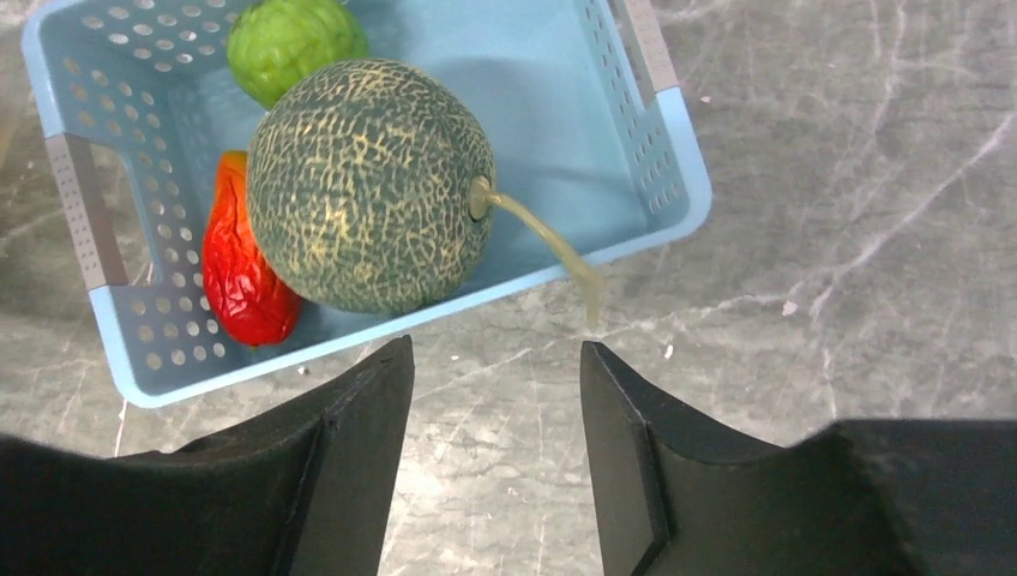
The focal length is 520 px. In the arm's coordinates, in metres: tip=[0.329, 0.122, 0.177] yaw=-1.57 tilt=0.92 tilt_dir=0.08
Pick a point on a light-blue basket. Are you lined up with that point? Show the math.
Light-blue basket: at (577, 107)
Spot straight below the gripper: (539, 329)
Gap right in the picture ≈ 0.024 m
Gap up in the picture ≈ 0.135 m
Picture right, in the arm's axes = (cos(yaw), sin(yaw)) = (cos(-1.57), sin(-1.57)) = (0.001, -1.000)
Picture up, in the arm's axes = (-sin(yaw), cos(yaw)) = (1.000, 0.001)
Move = gap right · picture right + gap up · picture up = 0.024 · (0.001, -1.000) + 0.135 · (1.000, 0.001) = (0.135, -0.024) m
Goal = tip + move = (0.329, 0.122) + (0.135, -0.024) = (0.464, 0.098) m
Distance to move = √(0.135² + (-0.024)²) = 0.137 m
Lined up (within 0.02 m)? 0.137 ≥ 0.02, so no
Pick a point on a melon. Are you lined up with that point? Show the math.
Melon: at (372, 195)
Spot straight below the gripper: (539, 329)
Gap right in the picture ≈ -0.057 m
Gap up in the picture ≈ 0.057 m
Picture right, in the arm's axes = (cos(yaw), sin(yaw)) = (cos(-1.57), sin(-1.57)) = (0.001, -1.000)
Picture up, in the arm's axes = (-sin(yaw), cos(yaw)) = (1.000, 0.001)
Move = gap right · picture right + gap up · picture up = -0.057 · (0.001, -1.000) + 0.057 · (1.000, 0.001) = (0.057, 0.057) m
Goal = tip + move = (0.329, 0.122) + (0.057, 0.057) = (0.386, 0.179) m
Distance to move = √(0.057² + 0.057²) = 0.081 m
Lined up (within 0.02 m)? 0.081 ≥ 0.02, so no
